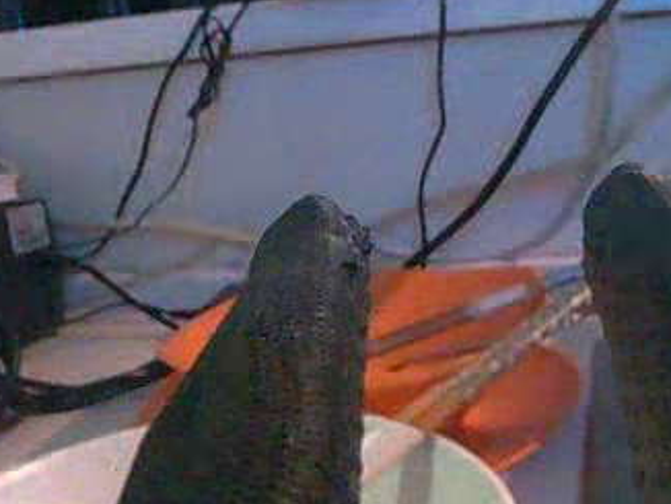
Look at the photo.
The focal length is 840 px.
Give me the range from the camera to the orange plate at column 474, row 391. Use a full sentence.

As far as I can tell, the orange plate at column 474, row 391 is 25.7 centimetres from the camera.

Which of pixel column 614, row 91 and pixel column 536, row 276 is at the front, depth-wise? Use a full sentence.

The nearer to the camera, of pixel column 614, row 91 and pixel column 536, row 276, is pixel column 536, row 276.

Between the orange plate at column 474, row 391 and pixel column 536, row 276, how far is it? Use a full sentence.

From pixel column 536, row 276 to the orange plate at column 474, row 391 it is 19.6 centimetres.

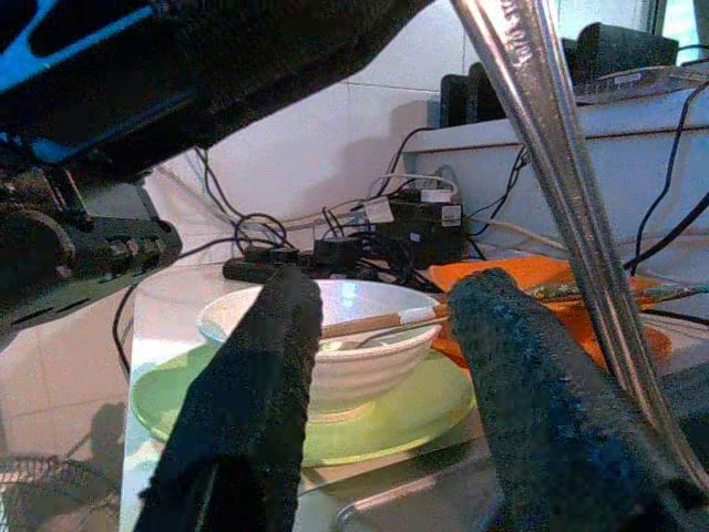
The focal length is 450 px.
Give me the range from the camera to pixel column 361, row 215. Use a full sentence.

As far as I can tell, pixel column 361, row 215 is 77.3 centimetres from the camera.

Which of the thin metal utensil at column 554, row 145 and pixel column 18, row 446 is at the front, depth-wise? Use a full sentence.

The nearer to the camera, of the thin metal utensil at column 554, row 145 and pixel column 18, row 446, is the thin metal utensil at column 554, row 145.

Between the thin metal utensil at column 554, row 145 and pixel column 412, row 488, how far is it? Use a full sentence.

From pixel column 412, row 488 to the thin metal utensil at column 554, row 145 it is 21.0 centimetres.

